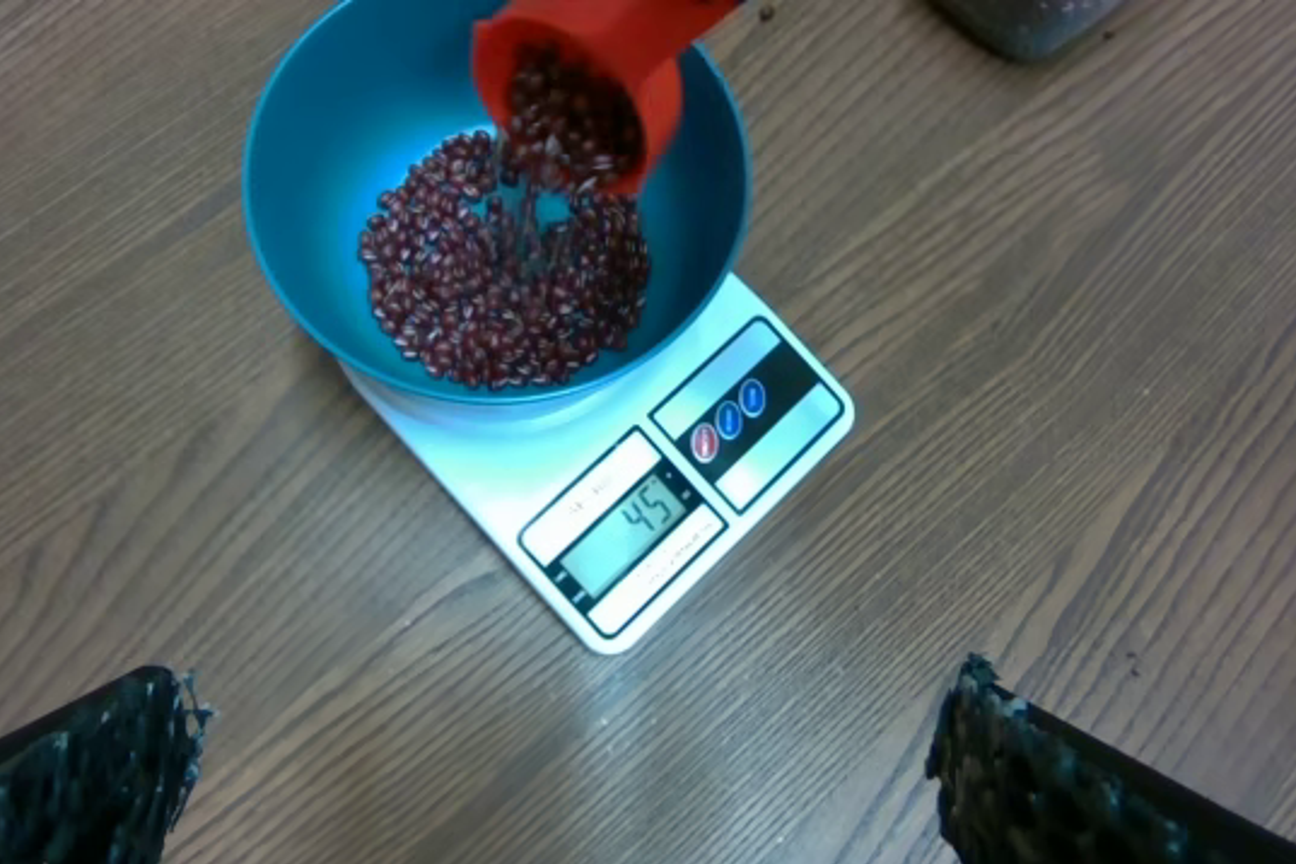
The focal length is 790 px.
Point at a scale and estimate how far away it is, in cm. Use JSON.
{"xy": [614, 481], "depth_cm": 31.2}
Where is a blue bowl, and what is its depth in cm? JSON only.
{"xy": [368, 97], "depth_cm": 29.8}
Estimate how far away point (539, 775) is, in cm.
30.1
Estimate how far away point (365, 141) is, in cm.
30.8
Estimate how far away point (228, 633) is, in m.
0.31
